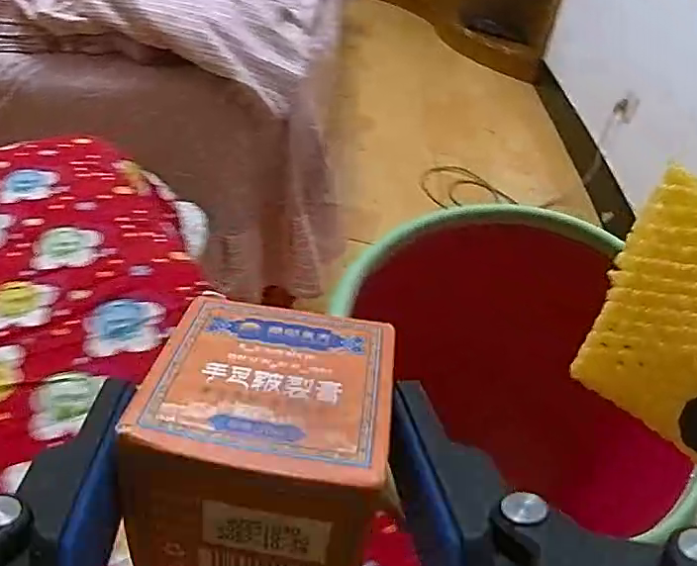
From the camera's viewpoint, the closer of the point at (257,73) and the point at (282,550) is the point at (282,550).
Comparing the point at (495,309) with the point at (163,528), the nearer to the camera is the point at (163,528).
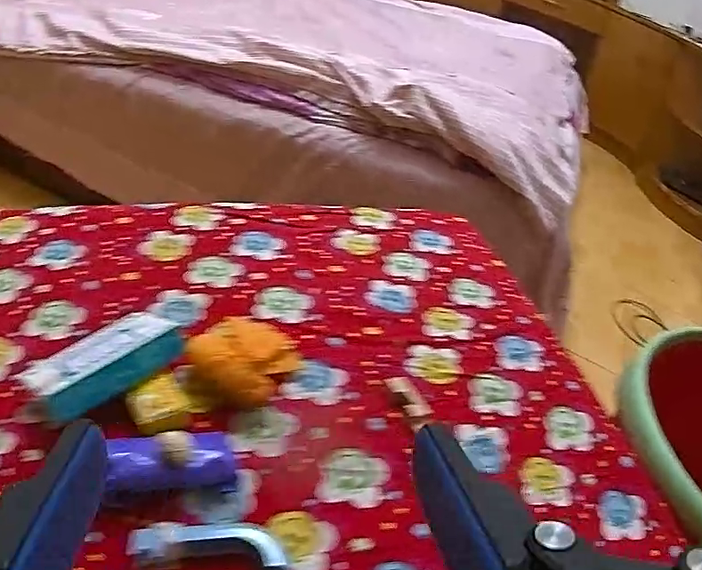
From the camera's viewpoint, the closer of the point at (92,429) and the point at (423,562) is the point at (92,429).
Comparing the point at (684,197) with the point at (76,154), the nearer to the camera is the point at (76,154).
